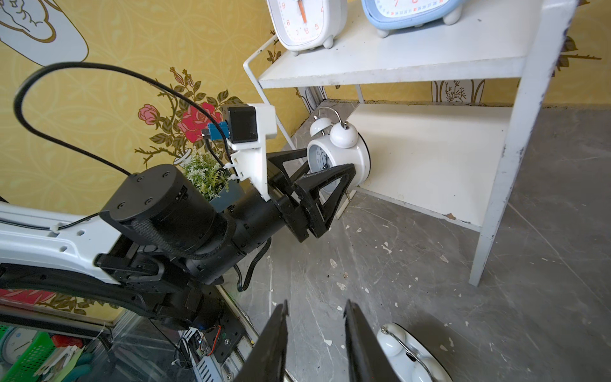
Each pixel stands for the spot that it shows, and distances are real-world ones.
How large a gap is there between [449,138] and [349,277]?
0.29 metres

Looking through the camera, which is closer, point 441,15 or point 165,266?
point 441,15

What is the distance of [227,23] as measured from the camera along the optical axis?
25.83 inches

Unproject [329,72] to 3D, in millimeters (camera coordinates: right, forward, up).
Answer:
(18, 223, 116)

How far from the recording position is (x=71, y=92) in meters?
0.47

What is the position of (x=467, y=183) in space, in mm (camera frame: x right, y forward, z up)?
(199, 276, 10)

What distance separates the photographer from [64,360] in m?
0.54

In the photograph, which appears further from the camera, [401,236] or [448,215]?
[401,236]

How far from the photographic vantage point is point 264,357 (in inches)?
2.62

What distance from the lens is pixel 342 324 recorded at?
38.5cm

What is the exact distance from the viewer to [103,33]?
0.48 meters

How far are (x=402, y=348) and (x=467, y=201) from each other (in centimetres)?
18.4

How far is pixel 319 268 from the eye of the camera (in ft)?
1.52

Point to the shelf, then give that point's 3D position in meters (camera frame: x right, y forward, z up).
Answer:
(412, 56), at (0.083, 0.178, 0.105)

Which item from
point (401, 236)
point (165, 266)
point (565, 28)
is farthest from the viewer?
point (401, 236)

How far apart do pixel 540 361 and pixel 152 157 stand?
86.5cm

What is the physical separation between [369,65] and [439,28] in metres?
0.06

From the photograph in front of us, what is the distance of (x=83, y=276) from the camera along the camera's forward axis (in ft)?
0.93
